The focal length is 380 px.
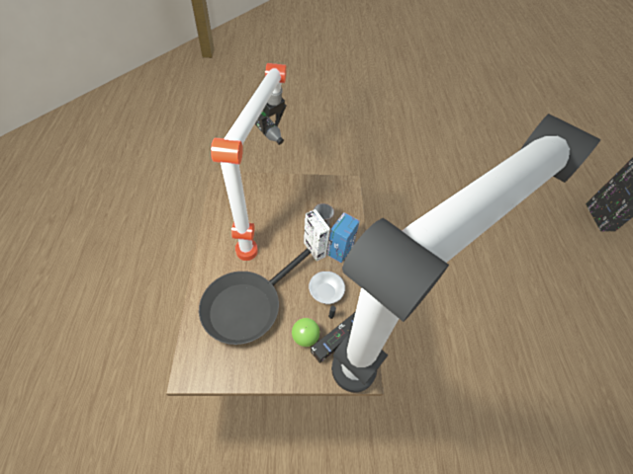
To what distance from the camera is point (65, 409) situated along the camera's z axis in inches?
60.63

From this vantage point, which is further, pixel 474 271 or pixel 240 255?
pixel 474 271

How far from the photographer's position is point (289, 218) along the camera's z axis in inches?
54.81

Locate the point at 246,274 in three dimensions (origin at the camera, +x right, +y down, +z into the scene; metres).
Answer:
(-0.224, 0.119, 1.207)

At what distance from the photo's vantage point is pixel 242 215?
109.1cm

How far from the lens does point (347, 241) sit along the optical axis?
3.940ft

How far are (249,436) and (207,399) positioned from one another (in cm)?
23.9

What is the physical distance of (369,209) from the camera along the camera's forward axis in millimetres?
2238

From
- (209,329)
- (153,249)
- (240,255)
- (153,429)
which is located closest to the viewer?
(209,329)

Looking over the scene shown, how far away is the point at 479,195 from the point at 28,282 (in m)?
2.110

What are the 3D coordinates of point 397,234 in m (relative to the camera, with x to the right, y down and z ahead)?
(0.106, -0.003, 0.494)

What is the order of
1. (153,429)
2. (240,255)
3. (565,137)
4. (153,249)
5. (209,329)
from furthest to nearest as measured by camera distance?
(153,249) > (153,429) > (240,255) > (209,329) > (565,137)

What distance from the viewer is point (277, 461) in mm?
1481

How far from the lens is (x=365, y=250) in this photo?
485 mm

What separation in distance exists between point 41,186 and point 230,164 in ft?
6.239

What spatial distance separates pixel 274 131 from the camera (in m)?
1.477

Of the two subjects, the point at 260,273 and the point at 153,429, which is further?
the point at 153,429

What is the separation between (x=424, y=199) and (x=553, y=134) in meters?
1.602

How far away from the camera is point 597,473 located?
152.6cm

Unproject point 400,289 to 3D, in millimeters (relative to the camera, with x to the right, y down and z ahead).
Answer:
(104, 66, 466)

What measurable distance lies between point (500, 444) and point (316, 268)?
111.9 cm

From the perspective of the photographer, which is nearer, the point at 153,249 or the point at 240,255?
the point at 240,255

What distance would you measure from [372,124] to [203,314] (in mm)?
2010
